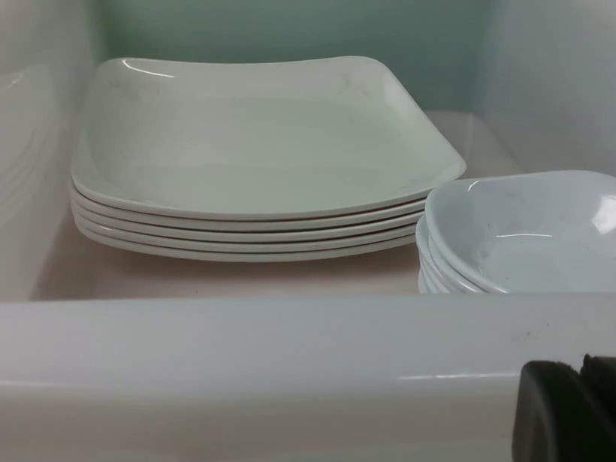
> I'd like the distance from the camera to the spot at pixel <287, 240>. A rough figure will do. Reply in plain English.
I'd estimate 340 mm.
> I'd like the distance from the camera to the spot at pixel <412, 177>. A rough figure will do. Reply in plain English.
I'd estimate 406 mm.
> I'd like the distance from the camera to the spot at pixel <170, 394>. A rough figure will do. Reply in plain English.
I'd estimate 105 mm.
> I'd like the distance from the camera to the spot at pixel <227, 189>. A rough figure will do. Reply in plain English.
I'd estimate 412 mm.
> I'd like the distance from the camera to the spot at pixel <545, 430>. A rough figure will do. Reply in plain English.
I'd estimate 99 mm.
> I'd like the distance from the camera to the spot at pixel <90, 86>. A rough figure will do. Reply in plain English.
I'd estimate 465 mm.
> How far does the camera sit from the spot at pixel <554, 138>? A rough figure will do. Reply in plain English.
Close to 453 mm.
